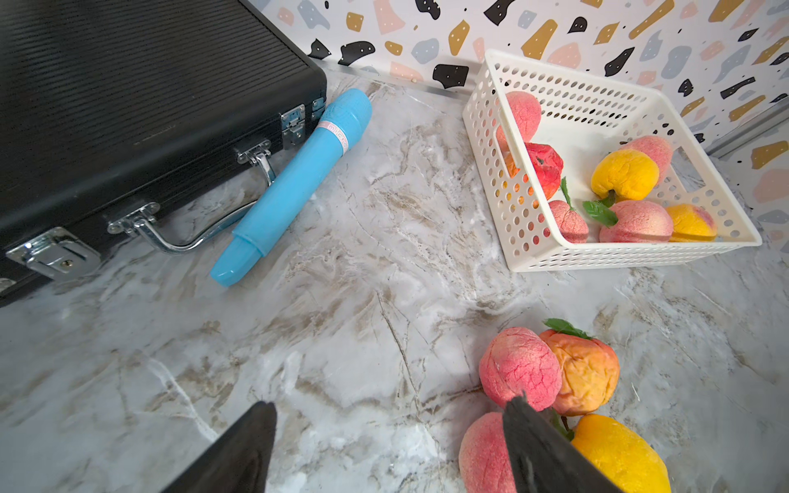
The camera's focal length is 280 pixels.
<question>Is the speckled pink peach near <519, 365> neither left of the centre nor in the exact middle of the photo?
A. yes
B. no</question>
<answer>A</answer>
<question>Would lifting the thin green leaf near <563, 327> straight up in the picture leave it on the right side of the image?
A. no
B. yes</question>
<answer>B</answer>
